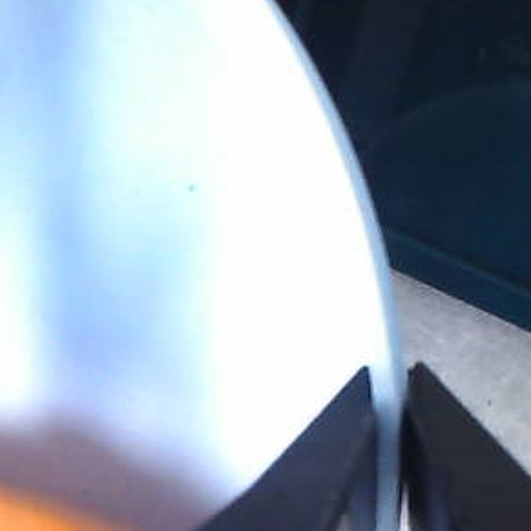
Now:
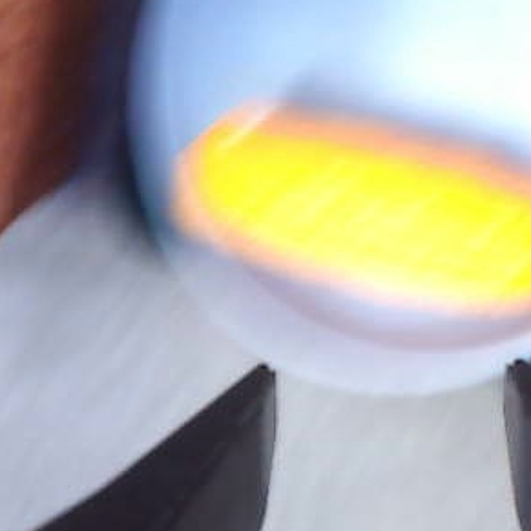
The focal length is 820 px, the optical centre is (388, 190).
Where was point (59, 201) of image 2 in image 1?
hidden
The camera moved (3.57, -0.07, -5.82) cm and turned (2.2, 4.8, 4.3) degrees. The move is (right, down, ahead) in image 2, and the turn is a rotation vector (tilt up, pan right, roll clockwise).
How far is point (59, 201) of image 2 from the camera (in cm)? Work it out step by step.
In image 1: hidden, so can't triangulate
Estimated depth ≈ 36.4 cm
